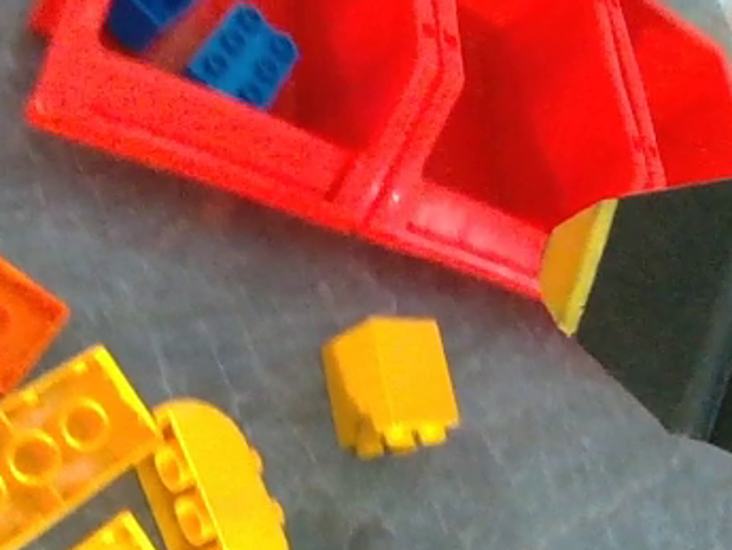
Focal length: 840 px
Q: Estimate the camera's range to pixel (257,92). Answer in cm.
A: 30.8 cm from the camera.
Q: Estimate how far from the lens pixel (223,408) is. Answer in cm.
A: 27.5 cm or so.
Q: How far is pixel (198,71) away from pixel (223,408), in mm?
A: That's roughly 118 mm.
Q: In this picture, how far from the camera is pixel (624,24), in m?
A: Depth: 0.447 m.
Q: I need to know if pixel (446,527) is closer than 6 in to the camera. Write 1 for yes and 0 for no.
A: 0
